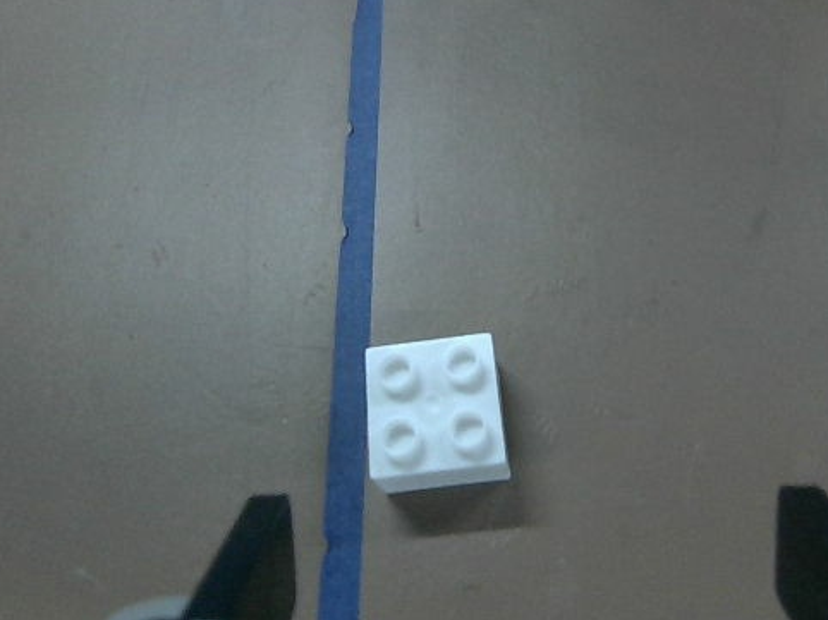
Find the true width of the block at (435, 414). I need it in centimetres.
3.2 centimeters.
